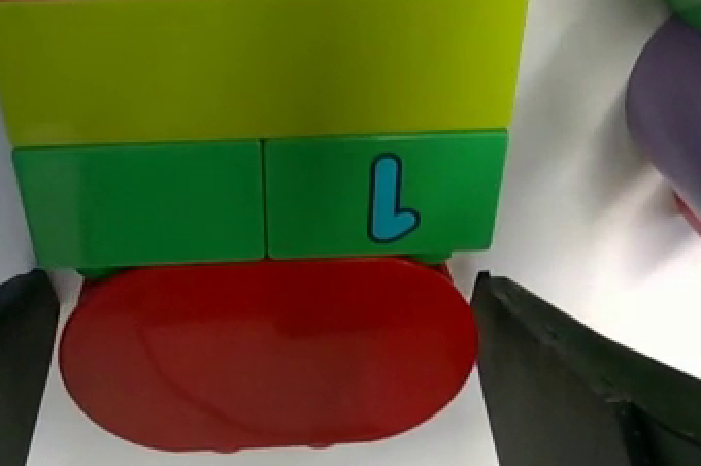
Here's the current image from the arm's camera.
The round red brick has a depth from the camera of 12cm.
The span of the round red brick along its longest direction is 6cm.
